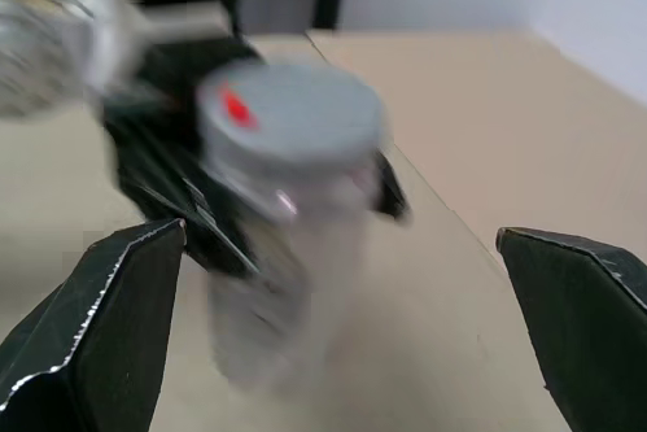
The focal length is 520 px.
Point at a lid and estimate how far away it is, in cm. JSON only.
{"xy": [272, 118], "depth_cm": 13.9}
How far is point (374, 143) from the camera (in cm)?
13.6
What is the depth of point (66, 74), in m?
0.228
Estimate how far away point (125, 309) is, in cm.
7.0
